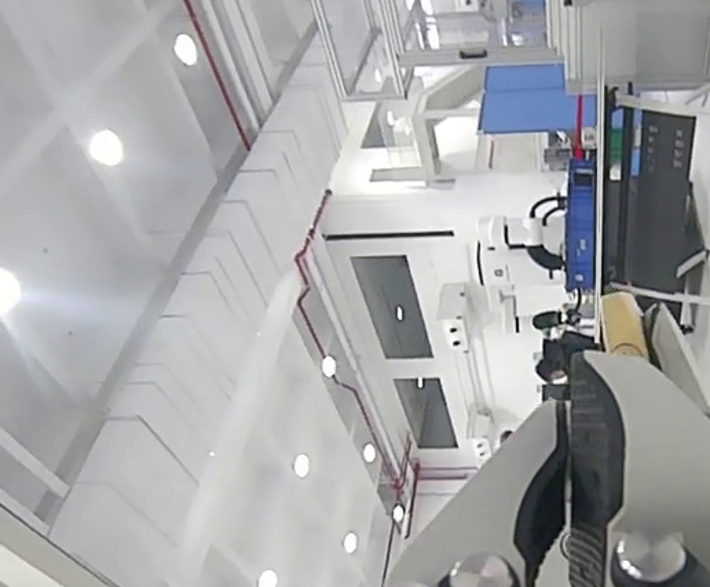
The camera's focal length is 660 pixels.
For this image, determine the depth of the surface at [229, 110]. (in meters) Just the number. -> 6.530
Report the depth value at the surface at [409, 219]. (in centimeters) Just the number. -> 649.5
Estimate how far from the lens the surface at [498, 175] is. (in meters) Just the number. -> 6.110
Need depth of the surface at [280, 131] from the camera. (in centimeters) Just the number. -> 656.1
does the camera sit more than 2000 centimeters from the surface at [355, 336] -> no
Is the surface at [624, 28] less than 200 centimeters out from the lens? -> no
